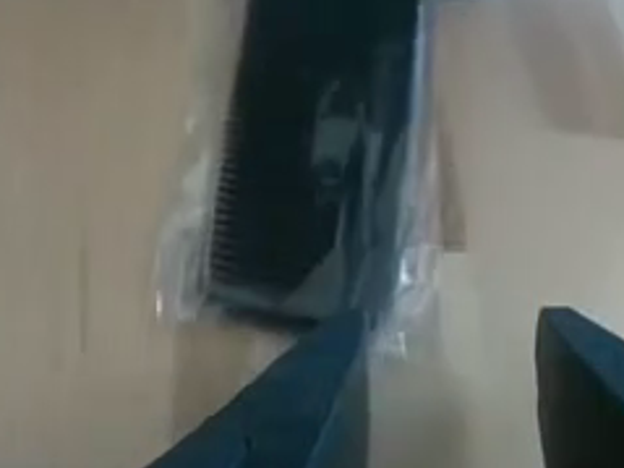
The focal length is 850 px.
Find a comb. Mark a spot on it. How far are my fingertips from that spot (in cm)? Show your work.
Where the fingertips would meet: at (465, 331), depth ~ 11.0 cm
Comb: at (309, 202), depth ~ 12.0 cm
Forward = object depth - fingertip depth = 12.0 - 11.0 = 1.0 cm
Right of the fingertips ~ -2.1 cm
Down from the fingertips ~ -1.6 cm
Total distance = sqrt(forward**2 + right**2 + down**2) = sqrt(1.0**2 + (-2.1)**2 + (-1.6)**2) = 2.8 cm
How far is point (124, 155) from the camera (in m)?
0.117
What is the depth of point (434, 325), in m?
0.120
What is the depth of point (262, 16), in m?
0.135
